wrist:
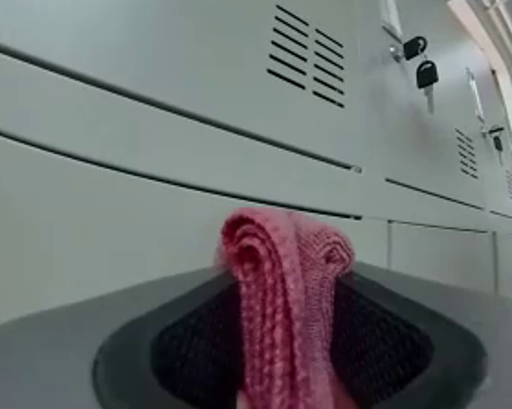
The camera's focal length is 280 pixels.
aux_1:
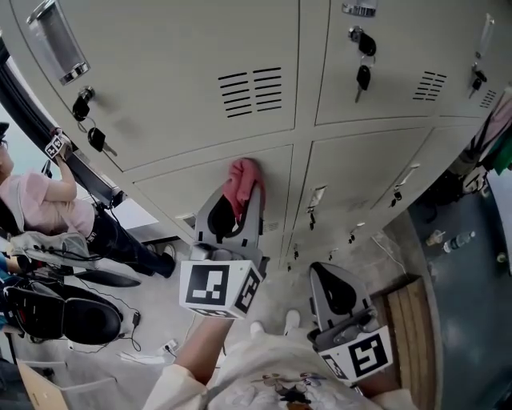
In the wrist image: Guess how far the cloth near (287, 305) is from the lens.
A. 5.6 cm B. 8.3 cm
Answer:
B.
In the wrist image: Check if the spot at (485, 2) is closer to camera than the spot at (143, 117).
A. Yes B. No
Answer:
B.
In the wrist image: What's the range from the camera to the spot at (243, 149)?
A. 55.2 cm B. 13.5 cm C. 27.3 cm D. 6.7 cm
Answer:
B.
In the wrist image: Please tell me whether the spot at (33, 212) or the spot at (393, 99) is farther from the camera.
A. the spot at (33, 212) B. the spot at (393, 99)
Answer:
B.
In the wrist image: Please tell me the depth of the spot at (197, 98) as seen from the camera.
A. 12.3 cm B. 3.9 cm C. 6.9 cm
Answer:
A.
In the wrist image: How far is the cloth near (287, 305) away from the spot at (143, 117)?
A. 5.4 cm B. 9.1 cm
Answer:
B.
